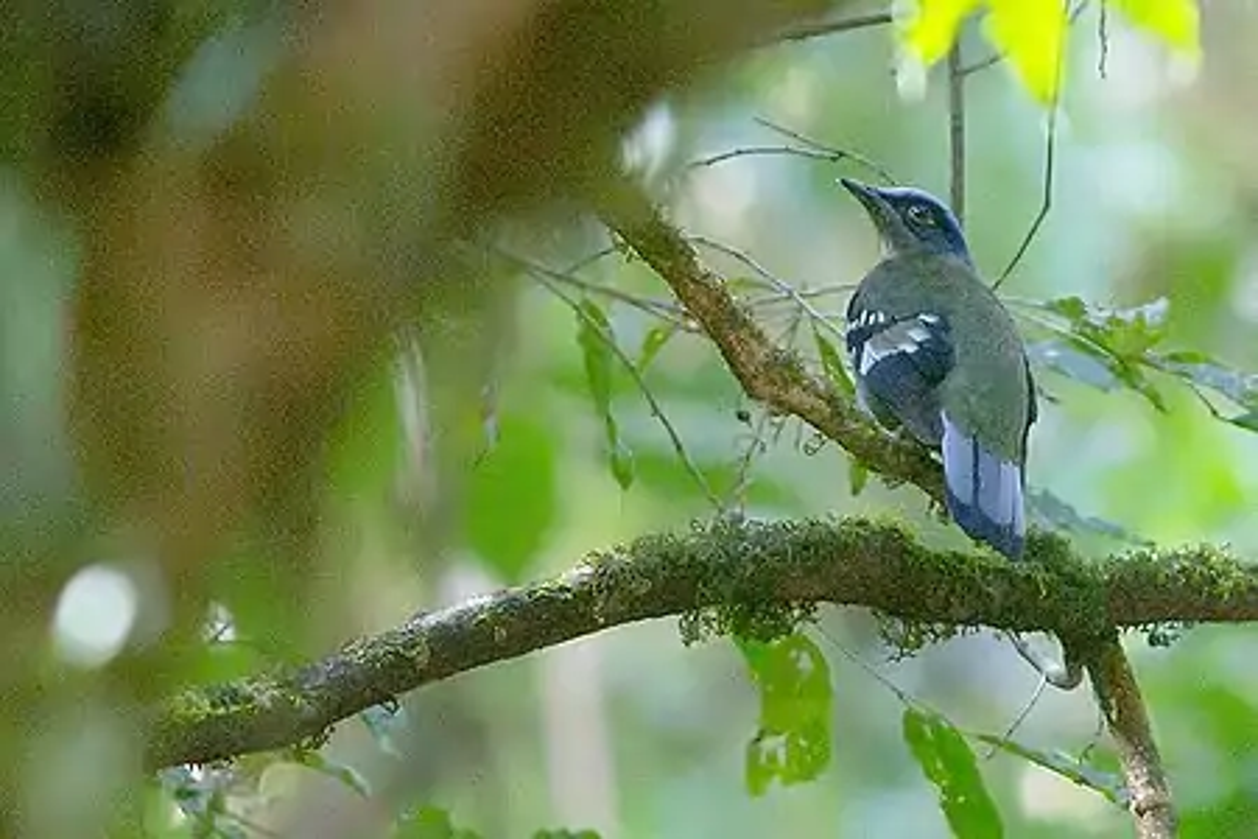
Query: Report the point-to-point distance between the bird at (943, 362) and the thin twig at (644, 390). Measure in cm. A rough figure will do. Digits only.
Result: 43
Query: In the real world, how wide is the bird at (943, 362) in cm? A rough figure will do. Digits only.
Result: 11
Query: Next: overall length of the green leaf at (602, 384). Measure in cm. A rough figure will do. Digits only.
Result: 11
Query: For the green leaf at (602, 384) and the bird at (943, 362), which is farther from the camera?
Result: bird
